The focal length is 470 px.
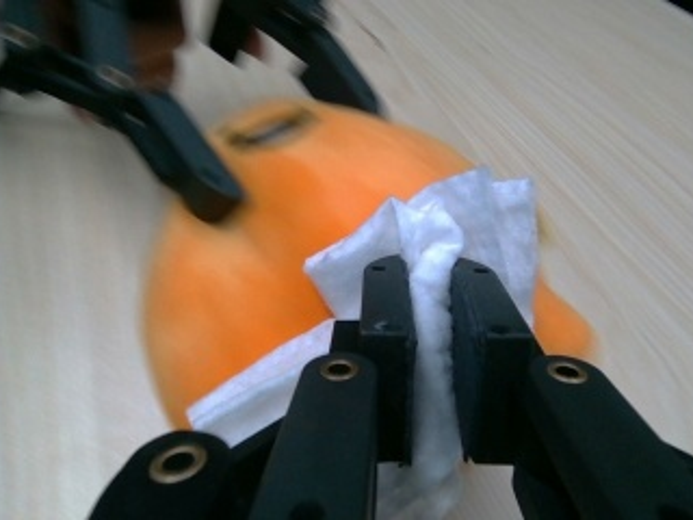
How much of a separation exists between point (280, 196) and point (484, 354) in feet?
0.226

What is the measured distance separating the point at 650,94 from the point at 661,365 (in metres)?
0.249

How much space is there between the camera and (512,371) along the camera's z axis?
7.0 centimetres

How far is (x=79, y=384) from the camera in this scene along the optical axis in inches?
7.29

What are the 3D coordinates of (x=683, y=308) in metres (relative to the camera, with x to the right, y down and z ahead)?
(0.165, 0.024, 0.218)

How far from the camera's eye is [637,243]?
0.801ft

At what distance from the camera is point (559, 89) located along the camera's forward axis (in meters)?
0.341

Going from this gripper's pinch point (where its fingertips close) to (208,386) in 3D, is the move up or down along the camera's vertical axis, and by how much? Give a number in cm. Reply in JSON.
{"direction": "down", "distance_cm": 2.0}

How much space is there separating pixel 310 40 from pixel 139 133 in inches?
2.79

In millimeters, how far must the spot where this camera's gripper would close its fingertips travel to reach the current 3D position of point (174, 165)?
77

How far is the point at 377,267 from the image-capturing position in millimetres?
96

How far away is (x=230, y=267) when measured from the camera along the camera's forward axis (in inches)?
4.36

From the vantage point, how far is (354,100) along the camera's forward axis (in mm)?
170

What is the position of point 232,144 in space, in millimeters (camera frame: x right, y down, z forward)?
(-32, -33, 135)

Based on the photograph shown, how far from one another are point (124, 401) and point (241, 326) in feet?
0.352

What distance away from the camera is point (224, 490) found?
0.054 metres

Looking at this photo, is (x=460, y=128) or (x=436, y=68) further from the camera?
(x=436, y=68)

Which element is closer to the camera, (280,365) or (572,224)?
(280,365)

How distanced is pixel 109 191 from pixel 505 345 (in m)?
0.238

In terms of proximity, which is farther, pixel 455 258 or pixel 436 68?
pixel 436 68

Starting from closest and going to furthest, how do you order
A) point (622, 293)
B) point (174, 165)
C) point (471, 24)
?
point (174, 165), point (622, 293), point (471, 24)

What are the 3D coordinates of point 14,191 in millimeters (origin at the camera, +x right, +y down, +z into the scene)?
(-168, -35, 249)

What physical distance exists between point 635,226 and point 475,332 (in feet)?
0.756

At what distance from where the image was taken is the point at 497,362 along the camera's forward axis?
7.0 centimetres

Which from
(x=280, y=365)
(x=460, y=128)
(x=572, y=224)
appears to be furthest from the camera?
(x=460, y=128)

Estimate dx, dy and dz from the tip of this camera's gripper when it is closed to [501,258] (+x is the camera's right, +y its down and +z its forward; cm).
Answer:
(2.1, -0.7, 0.0)

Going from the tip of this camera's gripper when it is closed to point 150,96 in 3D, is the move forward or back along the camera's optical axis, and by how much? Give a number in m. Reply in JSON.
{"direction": "forward", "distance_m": 0.025}
